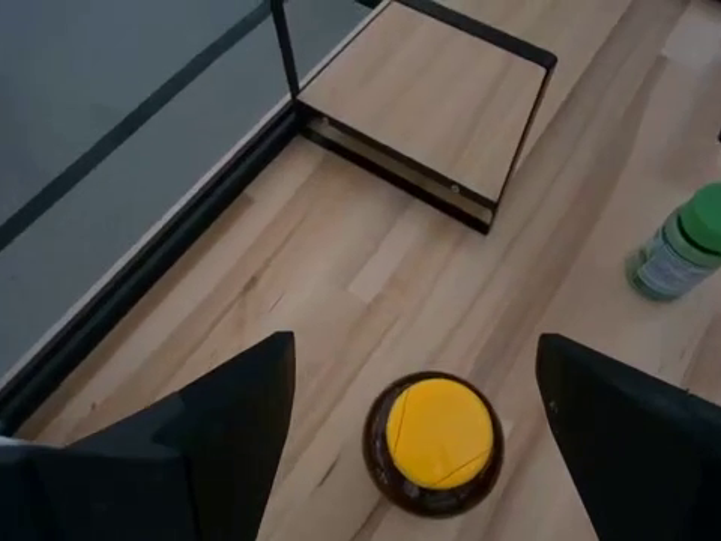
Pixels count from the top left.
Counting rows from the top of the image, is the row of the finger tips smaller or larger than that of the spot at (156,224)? Larger.
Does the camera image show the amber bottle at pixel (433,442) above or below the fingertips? Below.
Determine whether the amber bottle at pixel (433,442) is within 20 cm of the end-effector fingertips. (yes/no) Yes.
